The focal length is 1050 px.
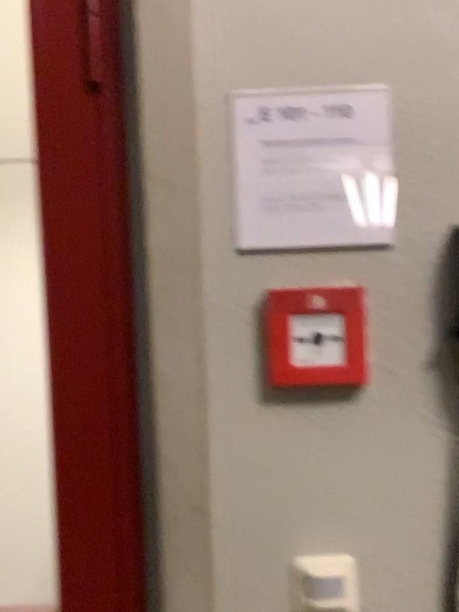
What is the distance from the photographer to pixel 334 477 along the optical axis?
1.45 metres

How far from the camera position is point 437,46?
144cm

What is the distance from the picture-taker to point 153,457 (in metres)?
1.45

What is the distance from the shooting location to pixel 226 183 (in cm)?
145

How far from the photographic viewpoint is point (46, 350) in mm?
1505

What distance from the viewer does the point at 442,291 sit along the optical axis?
1.41 m

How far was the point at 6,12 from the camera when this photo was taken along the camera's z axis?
4223 mm

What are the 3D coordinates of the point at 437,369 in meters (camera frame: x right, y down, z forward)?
(0.29, 0.09, 1.44)

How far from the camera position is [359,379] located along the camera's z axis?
1430mm

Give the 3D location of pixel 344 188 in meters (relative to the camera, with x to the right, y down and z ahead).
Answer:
(0.16, -0.16, 1.44)

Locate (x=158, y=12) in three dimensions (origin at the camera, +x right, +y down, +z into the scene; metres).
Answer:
(-0.09, -0.39, 1.44)

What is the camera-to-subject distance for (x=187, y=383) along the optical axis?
1.44 metres

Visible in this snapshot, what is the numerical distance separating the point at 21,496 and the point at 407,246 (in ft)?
10.4
